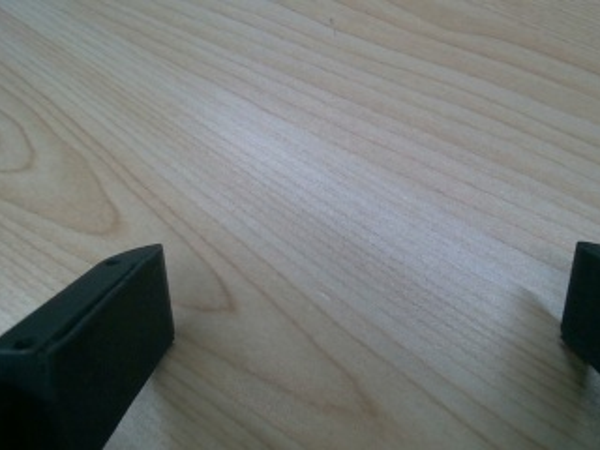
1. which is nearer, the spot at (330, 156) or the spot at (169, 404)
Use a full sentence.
Of the spot at (330, 156) and the spot at (169, 404), the lower depth value goes to the spot at (169, 404).
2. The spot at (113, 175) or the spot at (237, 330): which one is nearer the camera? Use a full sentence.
Looking at the spot at (113, 175) and the spot at (237, 330), the camera sits closer to the spot at (237, 330).
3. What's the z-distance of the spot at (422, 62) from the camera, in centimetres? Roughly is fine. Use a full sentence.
The spot at (422, 62) appears at a camera distance of 13 centimeters.
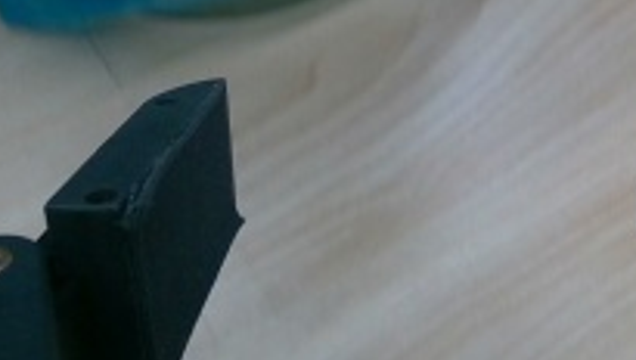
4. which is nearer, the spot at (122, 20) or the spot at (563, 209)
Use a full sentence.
Of the spot at (122, 20) and the spot at (563, 209), the lower depth value goes to the spot at (563, 209).
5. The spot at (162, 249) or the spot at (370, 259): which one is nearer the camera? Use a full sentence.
Looking at the spot at (162, 249) and the spot at (370, 259), the camera sits closer to the spot at (162, 249).
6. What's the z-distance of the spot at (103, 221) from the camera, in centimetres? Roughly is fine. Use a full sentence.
The spot at (103, 221) appears at a camera distance of 7 centimeters.
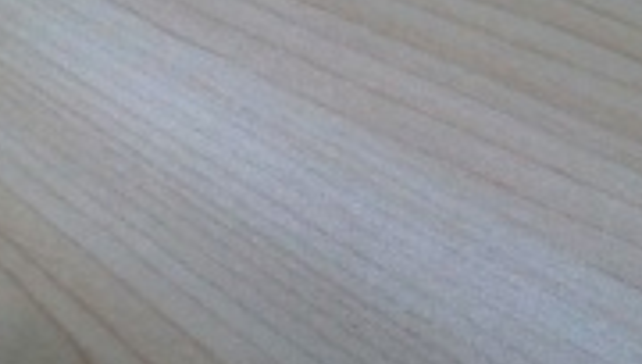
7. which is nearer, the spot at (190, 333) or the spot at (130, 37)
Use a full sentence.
Of the spot at (190, 333) and the spot at (130, 37), the lower depth value goes to the spot at (190, 333).
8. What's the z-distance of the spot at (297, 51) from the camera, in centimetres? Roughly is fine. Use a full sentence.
The spot at (297, 51) appears at a camera distance of 13 centimeters.
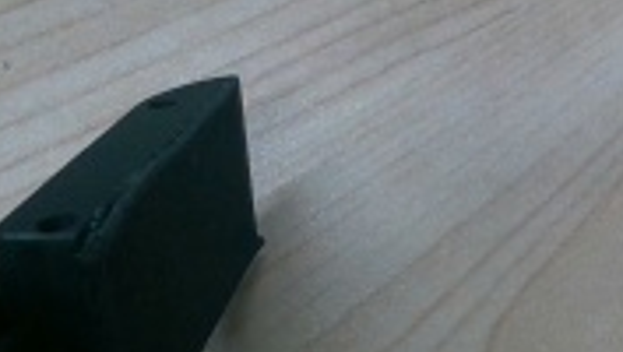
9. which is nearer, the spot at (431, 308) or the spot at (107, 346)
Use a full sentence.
Of the spot at (431, 308) and the spot at (107, 346), the lower depth value goes to the spot at (107, 346).
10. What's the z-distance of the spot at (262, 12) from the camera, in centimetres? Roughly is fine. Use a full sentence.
The spot at (262, 12) appears at a camera distance of 12 centimeters.
